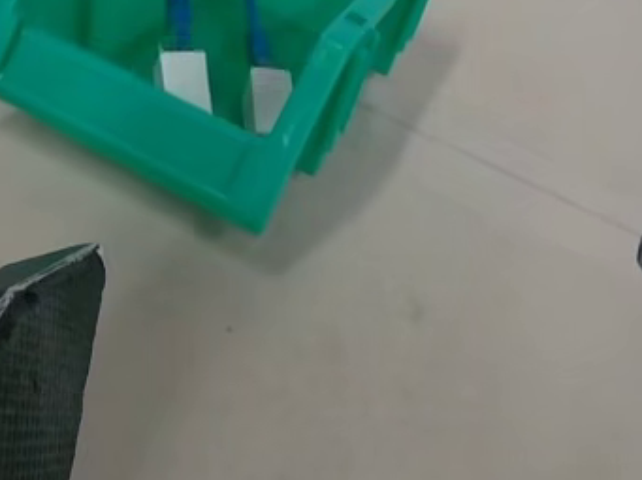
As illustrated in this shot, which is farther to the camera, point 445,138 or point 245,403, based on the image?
point 445,138

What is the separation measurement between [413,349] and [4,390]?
0.596 feet

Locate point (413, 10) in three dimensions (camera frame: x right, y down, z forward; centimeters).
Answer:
(4.1, -10.2, 32.5)

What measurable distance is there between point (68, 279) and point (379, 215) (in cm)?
20.1

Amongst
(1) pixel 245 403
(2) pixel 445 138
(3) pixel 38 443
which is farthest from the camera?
(2) pixel 445 138

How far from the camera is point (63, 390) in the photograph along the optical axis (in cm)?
8.7

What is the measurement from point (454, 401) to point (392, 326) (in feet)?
0.102

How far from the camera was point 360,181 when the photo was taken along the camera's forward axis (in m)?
0.294

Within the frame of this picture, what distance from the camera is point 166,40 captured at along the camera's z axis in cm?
30.9

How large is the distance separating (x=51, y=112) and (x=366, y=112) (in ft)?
0.466

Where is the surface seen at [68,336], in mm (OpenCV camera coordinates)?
(-30, 11, 89)

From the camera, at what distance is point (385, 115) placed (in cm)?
32.9

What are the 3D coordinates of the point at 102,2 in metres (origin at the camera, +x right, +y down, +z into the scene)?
(-0.080, -0.087, 0.266)

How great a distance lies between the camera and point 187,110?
22.7 centimetres

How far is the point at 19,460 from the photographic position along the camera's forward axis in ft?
0.244

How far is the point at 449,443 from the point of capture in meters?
0.220

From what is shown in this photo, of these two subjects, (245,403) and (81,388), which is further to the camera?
(245,403)

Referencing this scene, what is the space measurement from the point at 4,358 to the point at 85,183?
18.9 centimetres

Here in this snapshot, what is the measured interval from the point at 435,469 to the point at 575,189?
0.166 metres

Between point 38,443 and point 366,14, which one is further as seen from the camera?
point 366,14

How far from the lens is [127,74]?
0.751 feet

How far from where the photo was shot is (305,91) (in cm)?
22.2

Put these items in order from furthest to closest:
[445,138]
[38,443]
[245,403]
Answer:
[445,138], [245,403], [38,443]
